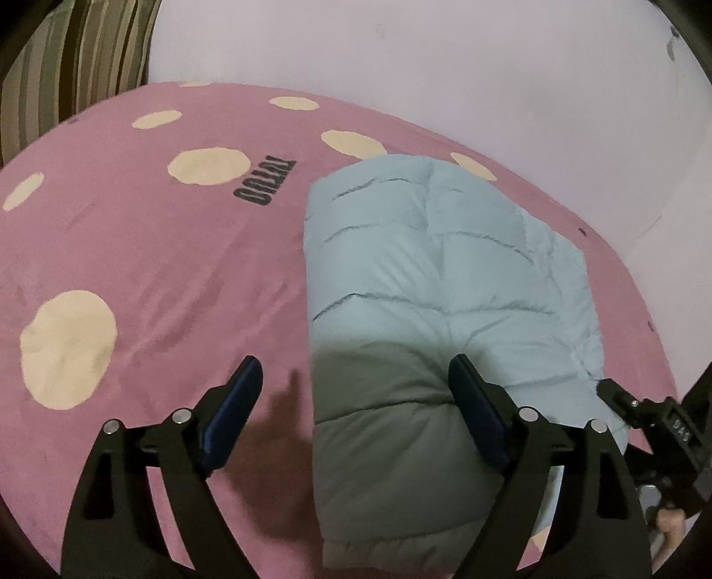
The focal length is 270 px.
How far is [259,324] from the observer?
0.164m

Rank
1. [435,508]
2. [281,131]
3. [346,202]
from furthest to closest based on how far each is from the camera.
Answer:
1. [281,131]
2. [346,202]
3. [435,508]

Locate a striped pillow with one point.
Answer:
[75, 58]

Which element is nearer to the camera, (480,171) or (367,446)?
(367,446)

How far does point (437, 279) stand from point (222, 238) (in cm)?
16.4

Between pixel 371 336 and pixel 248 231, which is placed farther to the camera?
pixel 248 231

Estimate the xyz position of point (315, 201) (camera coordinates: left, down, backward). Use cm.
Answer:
(3.0, -6.5, -19.7)

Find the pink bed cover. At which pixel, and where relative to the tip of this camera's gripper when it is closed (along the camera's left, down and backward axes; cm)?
(155,276), offset (14.2, -4.4, -2.8)

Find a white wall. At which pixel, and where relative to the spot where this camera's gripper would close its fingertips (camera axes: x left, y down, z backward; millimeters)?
(445, 67), offset (-206, -545, -324)

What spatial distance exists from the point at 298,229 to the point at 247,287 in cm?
7.7

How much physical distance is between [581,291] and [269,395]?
0.824 ft

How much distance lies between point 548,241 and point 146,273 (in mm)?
338

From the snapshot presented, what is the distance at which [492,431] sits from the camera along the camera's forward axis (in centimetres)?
6.9

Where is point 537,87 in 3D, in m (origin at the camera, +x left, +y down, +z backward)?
(-0.439, -0.485, -0.416)

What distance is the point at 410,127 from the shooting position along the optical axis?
1.747 feet

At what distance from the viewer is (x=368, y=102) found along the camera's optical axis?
55.7 cm

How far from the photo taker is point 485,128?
53.9cm

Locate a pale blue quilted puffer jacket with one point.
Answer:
(436, 267)

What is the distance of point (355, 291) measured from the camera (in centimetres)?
12.5

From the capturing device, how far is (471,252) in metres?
0.154

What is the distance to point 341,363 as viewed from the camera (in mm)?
105
